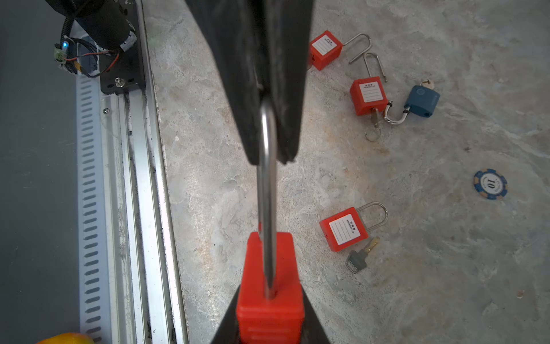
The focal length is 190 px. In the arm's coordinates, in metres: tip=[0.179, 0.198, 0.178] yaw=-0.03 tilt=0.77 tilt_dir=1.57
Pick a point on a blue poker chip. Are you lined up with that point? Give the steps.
Blue poker chip: at (489, 182)
Where the gripper would land if it went straight down: (262, 295)
Error right in the picture ≈ 0.304 m
Error up in the picture ≈ 0.101 m
Picture right, in the arm's axes = (cos(yaw), sin(yaw)) = (cos(-0.03), sin(-0.03)) = (1.000, -0.030)
Picture up, in the arm's axes = (-sin(yaw), cos(yaw)) = (0.030, 1.000)
Move = error right × picture right + error up × picture up = 0.304 × (1.000, -0.030) + 0.101 × (0.030, 1.000) = (0.307, 0.092) m
Goal = tip + move = (0.179, 0.198) + (0.307, 0.092) = (0.486, 0.290) m
Length of the move = √(0.307² + 0.092²) = 0.320 m
Lined up (within 0.02 m)? 0.320 ≥ 0.02, so no
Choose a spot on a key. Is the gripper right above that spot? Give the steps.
Key: at (356, 263)
Where the gripper would land if it went straight down: (262, 295)
Error right in the picture ≈ 0.116 m
Error up in the picture ≈ 0.004 m
Picture right, in the arm's axes = (cos(yaw), sin(yaw)) = (cos(-0.03), sin(-0.03)) = (1.000, -0.030)
Picture up, in the arm's axes = (-sin(yaw), cos(yaw)) = (0.030, 1.000)
Move = error right × picture right + error up × picture up = 0.116 × (1.000, -0.030) + 0.004 × (0.030, 1.000) = (0.116, 0.001) m
Goal = tip + move = (0.179, 0.198) + (0.116, 0.001) = (0.295, 0.199) m
Length of the move = √(0.116² + 0.001²) = 0.116 m
Lined up (within 0.02 m)? 0.116 ≥ 0.02, so no
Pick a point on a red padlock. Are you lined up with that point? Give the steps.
Red padlock: at (344, 231)
Where the gripper would land if it went straight down: (262, 295)
Error right in the picture ≈ 0.098 m
Error up in the picture ≈ 0.040 m
Picture right, in the arm's axes = (cos(yaw), sin(yaw)) = (cos(-0.03), sin(-0.03)) = (1.000, -0.030)
Picture up, in the arm's axes = (-sin(yaw), cos(yaw)) = (0.030, 1.000)
Move = error right × picture right + error up × picture up = 0.098 × (1.000, -0.030) + 0.040 × (0.030, 1.000) = (0.099, 0.037) m
Goal = tip + move = (0.179, 0.198) + (0.099, 0.037) = (0.278, 0.235) m
Length of the move = √(0.099² + 0.037²) = 0.106 m
Lined up (within 0.02 m)? 0.106 ≥ 0.02, so no
